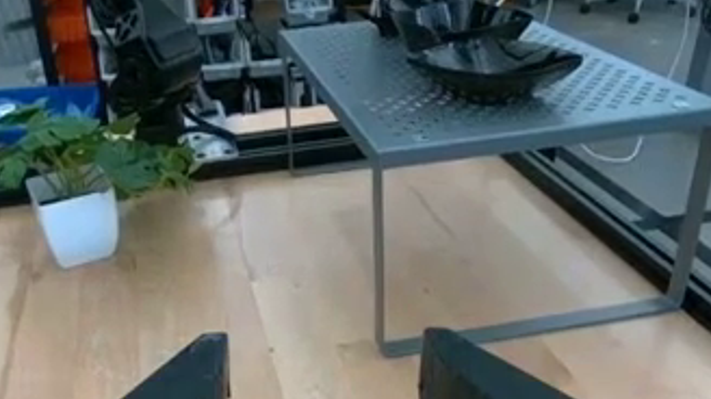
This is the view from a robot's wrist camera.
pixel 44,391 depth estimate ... 45 cm
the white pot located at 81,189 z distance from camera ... 57 cm
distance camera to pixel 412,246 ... 63 cm
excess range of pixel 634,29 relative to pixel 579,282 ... 352 cm
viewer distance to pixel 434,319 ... 53 cm
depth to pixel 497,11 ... 57 cm
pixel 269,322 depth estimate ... 52 cm
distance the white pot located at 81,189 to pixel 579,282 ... 41 cm
